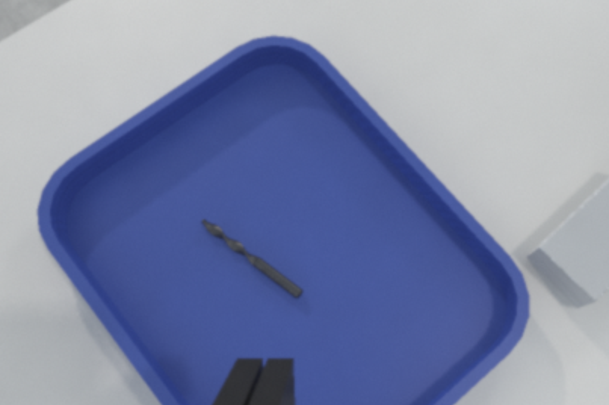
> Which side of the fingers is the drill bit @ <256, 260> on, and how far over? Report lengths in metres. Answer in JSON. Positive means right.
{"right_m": -0.024}
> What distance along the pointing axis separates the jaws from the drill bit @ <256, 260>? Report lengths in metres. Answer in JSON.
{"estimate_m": 0.115}
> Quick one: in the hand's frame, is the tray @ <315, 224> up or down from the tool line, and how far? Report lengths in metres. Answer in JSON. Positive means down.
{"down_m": -0.016}
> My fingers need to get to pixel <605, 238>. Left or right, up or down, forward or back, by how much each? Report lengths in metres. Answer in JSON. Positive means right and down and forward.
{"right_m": 0.130, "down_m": -0.012, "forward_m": 0.117}
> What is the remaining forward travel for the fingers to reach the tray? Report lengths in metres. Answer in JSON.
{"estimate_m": 0.129}
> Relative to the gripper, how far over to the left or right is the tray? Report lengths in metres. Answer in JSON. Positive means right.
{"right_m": 0.001}
